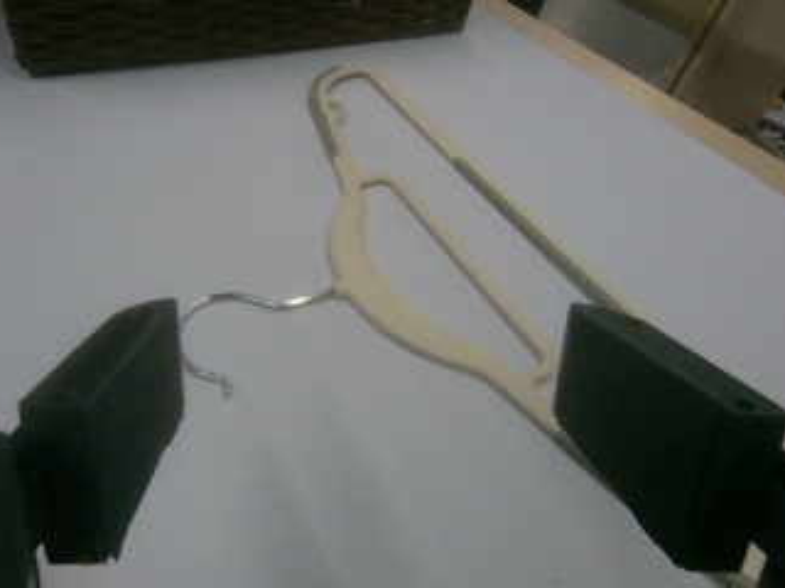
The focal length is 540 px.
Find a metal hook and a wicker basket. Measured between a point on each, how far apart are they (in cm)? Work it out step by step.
Metal hook: pixel (229, 297), depth ~ 24.5 cm
Wicker basket: pixel (74, 35), depth ~ 35.8 cm
Difference in the image plane ~ 21.6 cm
Depth difference = 35.8 - 24.5 = 11.3 cm
Straight-line distance = sqrt(difference in the image plane**2 + depth difference**2) = sqrt(21.6**2 + 11.3**2) = 24.4 cm
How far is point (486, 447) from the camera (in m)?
0.206
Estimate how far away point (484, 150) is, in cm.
35.6
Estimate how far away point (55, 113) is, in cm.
33.9
